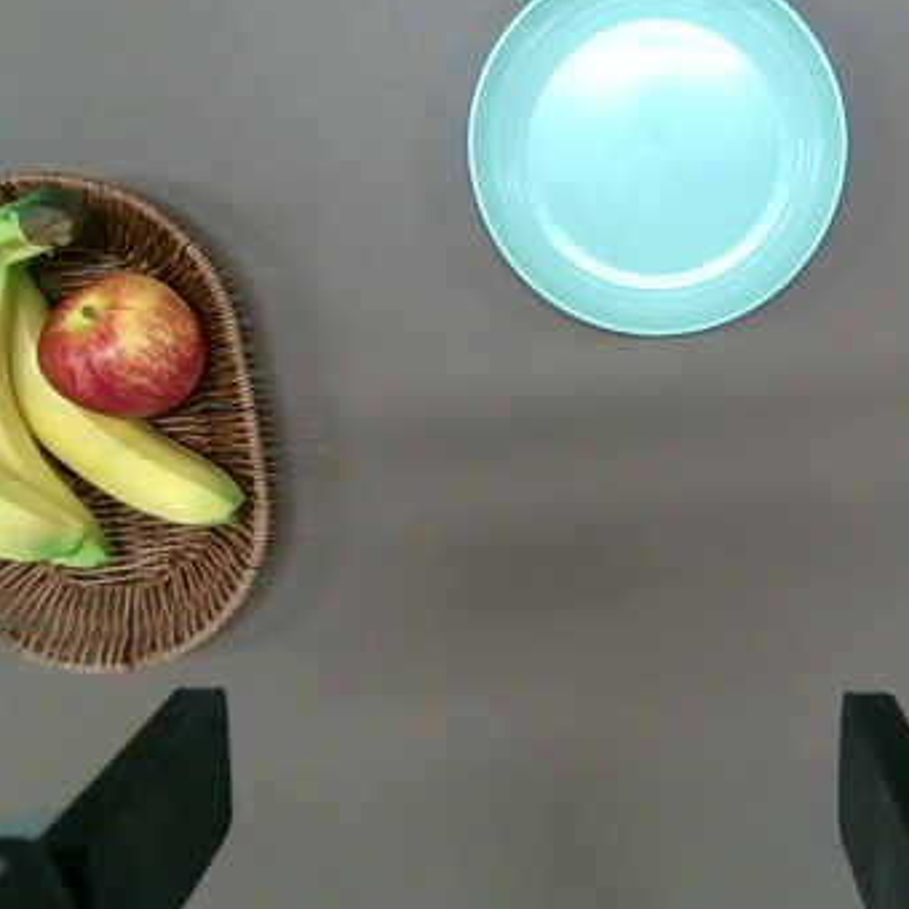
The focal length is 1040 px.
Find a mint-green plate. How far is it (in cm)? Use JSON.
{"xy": [659, 116], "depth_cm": 56.0}
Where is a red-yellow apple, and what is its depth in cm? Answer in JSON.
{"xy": [124, 343], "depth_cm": 52.4}
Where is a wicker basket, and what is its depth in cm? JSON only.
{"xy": [124, 616], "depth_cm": 59.8}
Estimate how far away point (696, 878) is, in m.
0.630
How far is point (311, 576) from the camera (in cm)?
60.5
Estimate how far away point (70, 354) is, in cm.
52.4
